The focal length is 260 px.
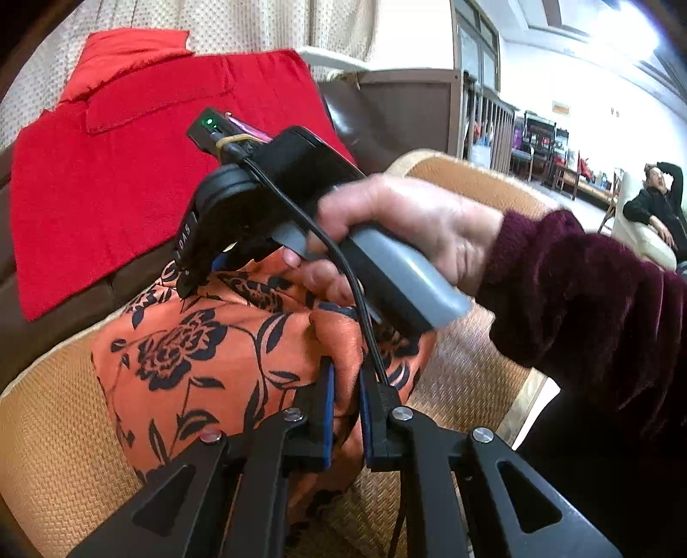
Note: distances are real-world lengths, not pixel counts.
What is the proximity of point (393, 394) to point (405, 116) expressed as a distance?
43.69 inches

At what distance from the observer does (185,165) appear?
412 mm

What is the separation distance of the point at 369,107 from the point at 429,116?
9.70 inches

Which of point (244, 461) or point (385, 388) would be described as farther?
point (385, 388)

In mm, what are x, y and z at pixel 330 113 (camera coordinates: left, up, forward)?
(36, 616, 739)

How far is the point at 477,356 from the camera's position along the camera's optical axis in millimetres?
237

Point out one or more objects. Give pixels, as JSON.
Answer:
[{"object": "seated person", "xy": [656, 206]}, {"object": "woven tan mat", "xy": [51, 434]}, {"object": "red knitted garment", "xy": [129, 171]}, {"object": "brown sofa", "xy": [58, 312]}]

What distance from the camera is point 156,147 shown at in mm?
372

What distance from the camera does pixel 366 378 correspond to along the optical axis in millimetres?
102

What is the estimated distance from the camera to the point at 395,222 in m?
0.134

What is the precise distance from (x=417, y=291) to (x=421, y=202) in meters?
0.048

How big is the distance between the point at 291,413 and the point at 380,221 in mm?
104

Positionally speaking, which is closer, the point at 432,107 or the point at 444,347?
the point at 444,347

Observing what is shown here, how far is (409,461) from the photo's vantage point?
6.2 cm

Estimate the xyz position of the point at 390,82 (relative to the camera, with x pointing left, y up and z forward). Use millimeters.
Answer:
(-196, 864, 799)

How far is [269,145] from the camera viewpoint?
132mm

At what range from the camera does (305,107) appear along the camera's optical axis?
0.597 meters

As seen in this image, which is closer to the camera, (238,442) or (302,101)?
(238,442)
